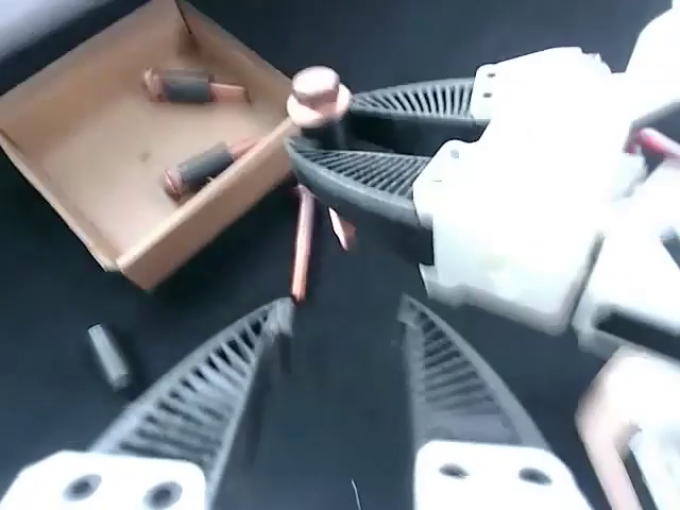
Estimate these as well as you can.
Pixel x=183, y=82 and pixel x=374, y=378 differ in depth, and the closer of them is pixel x=374, y=378.
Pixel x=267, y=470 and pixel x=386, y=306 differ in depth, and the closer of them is pixel x=267, y=470.
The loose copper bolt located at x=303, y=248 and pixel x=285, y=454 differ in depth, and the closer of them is pixel x=285, y=454.
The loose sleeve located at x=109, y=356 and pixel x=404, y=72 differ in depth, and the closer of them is the loose sleeve located at x=109, y=356.
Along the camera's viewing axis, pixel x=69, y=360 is 29 cm out.
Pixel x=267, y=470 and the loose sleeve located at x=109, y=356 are 11 cm apart.
